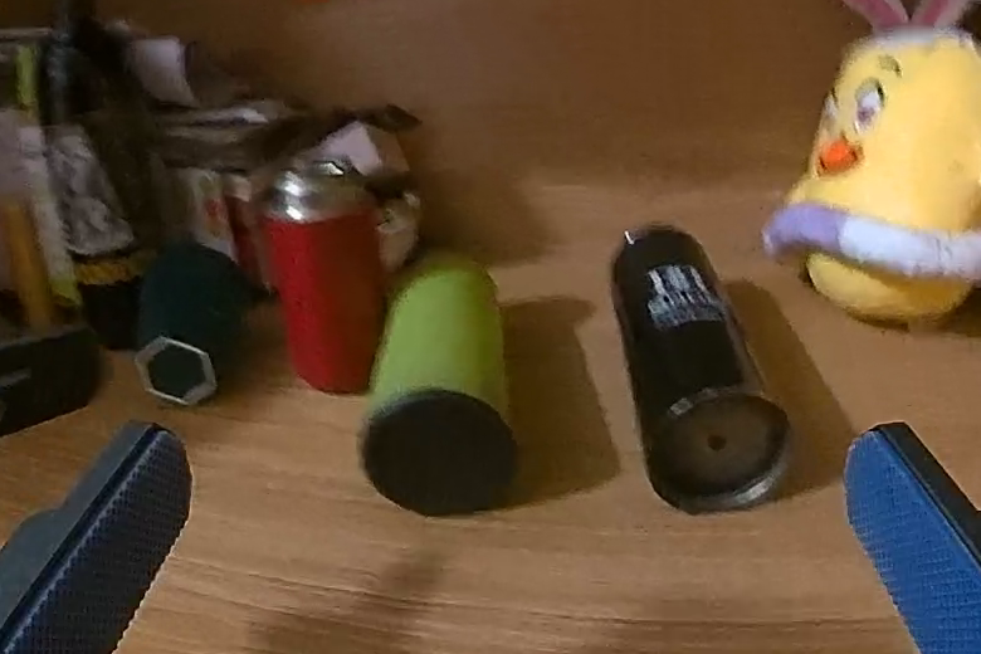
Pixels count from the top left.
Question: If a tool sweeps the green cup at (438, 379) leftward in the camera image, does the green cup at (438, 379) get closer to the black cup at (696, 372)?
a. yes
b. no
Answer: b

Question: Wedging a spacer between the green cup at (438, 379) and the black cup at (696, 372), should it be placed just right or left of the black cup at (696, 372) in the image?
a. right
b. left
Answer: b

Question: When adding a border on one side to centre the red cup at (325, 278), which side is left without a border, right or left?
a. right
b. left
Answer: a

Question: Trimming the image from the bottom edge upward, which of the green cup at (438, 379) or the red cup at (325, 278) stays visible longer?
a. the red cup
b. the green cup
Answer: a

